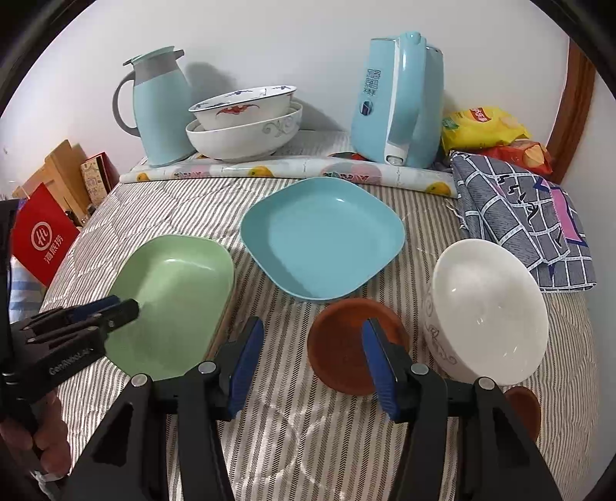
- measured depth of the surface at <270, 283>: 21.6 cm
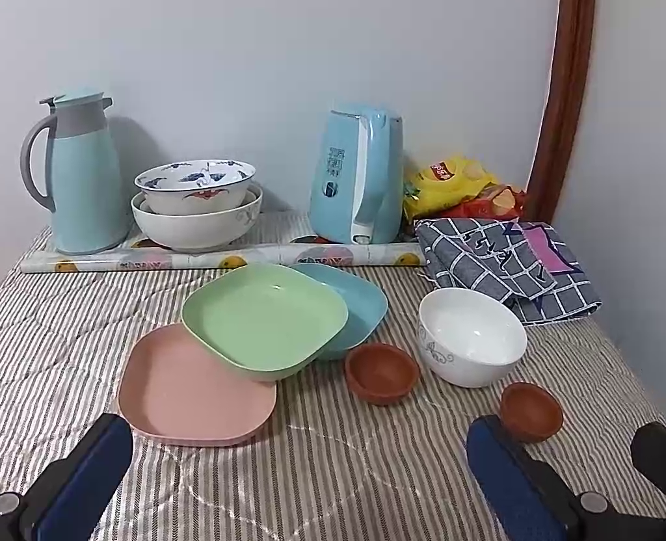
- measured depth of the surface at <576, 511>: 6.2 cm
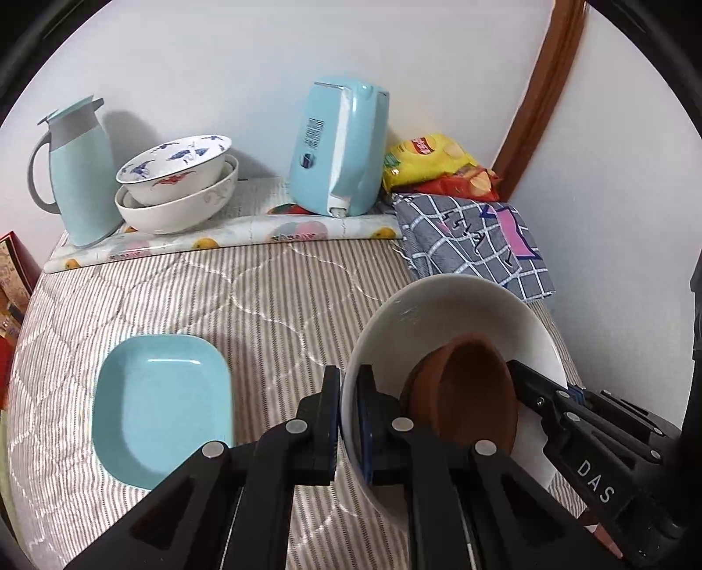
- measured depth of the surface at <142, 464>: 15.8 cm
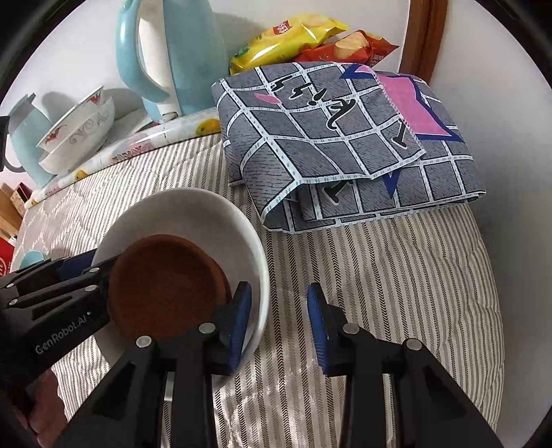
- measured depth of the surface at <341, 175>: 13.6 cm
